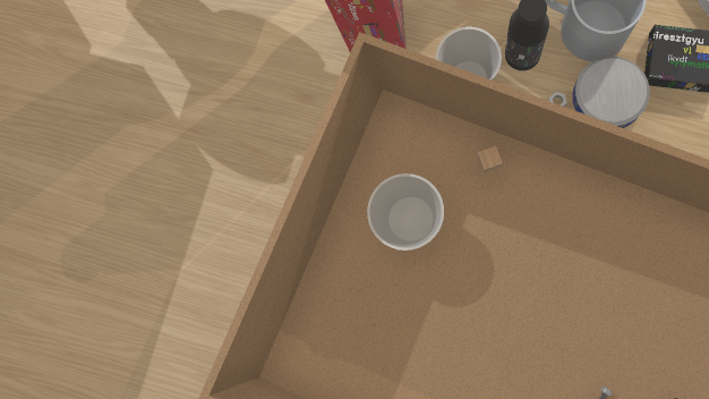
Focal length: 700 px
**The spot at [57, 110] is it farther from camera than the cube at [489, 159]? (Y/N)**
Y.

**depth of the box at [684, 58]
(Unit: centimeters)**
80.5 cm.

**Please compare the spot at [287, 203] and the spot at [595, 195] and say which is nearer to the camera.**
The spot at [287, 203].

